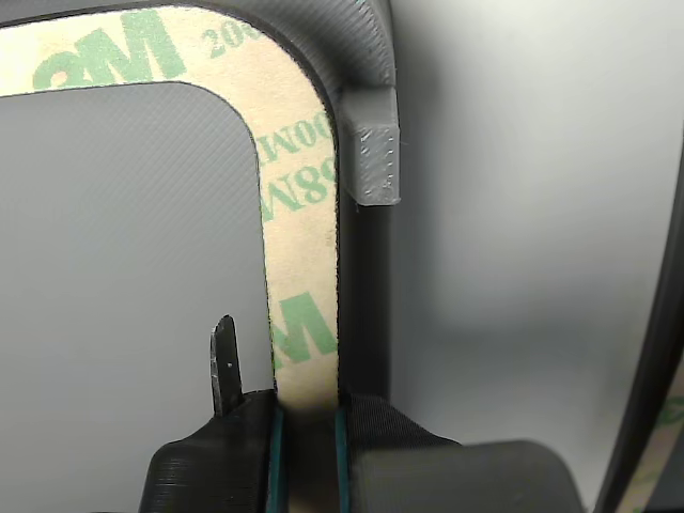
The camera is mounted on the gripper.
Prompt: Is the gap between the camera and the spot at [470, 263] smaller than 0.4 metres?
Response: Yes

Prompt: Give the depth of the spot at [412, 395] relative to the camera. (in m) Tell me briefly.
Response: Maybe 0.220 metres.

Prompt: What is the depth value of the box near [373, 151]? (in m) Answer in a sentence.
Response: The box near [373, 151] sits about 0.104 metres away.

Prompt: What is the depth value of the spot at [476, 195]? (in m) Tell me briefly.
Response: 0.184 metres or so.

Prompt: What's the distance to the spot at [586, 155] from the camera position? (in m) Answer in a sentence.
Response: It's about 0.178 metres away.

Prompt: How far from the camera would you say the spot at [571, 356] is? (in m) Tell me briefly.
Response: 0.211 metres or so.

Prompt: If I'm looking through this camera, how far away is the spot at [495, 139]? (in m) Tell me briefly.
Response: Depth: 0.176 metres.

Prompt: Is it more than 0.069 metres from the camera to the spot at [515, 64]?
Response: Yes

